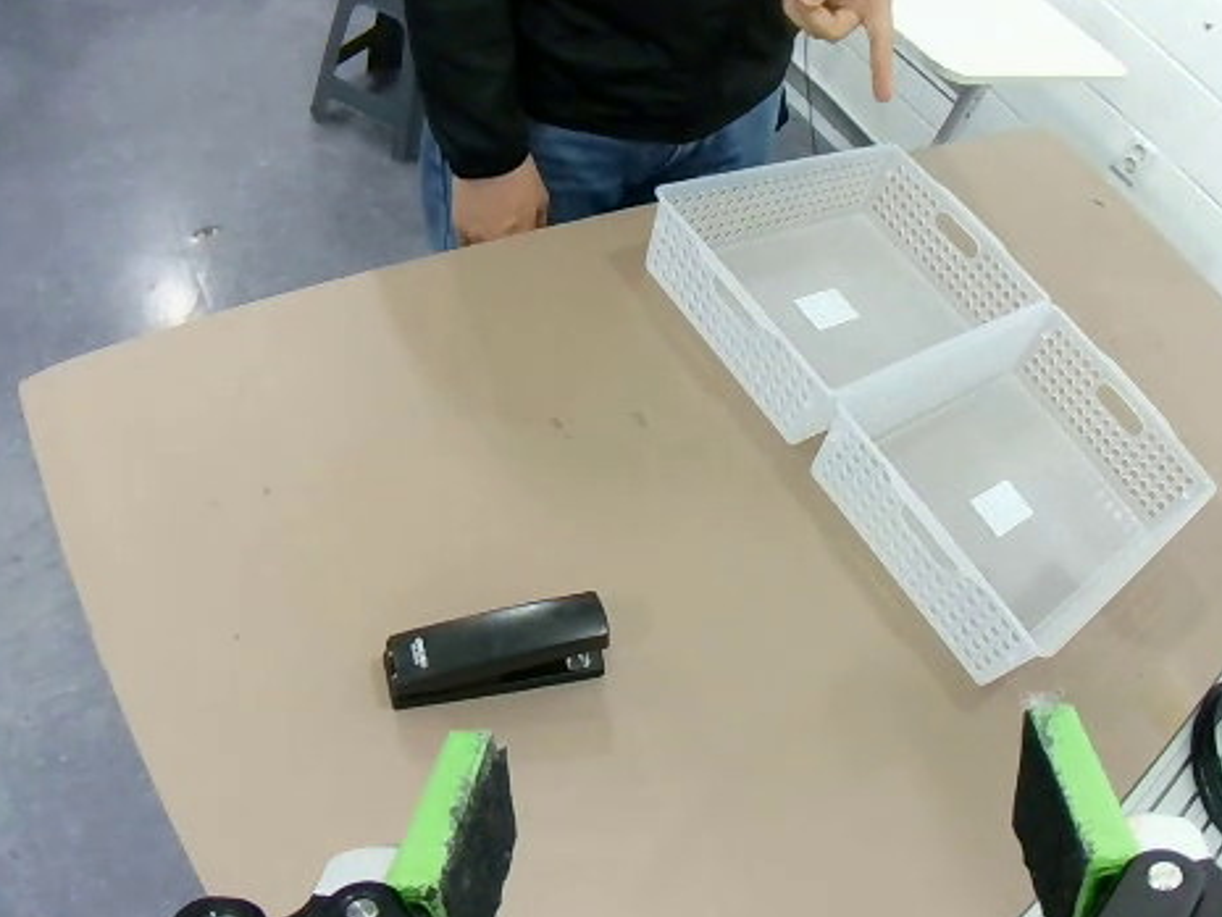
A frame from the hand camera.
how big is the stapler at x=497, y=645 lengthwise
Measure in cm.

11.6 cm.

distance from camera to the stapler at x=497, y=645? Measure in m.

0.466 m.

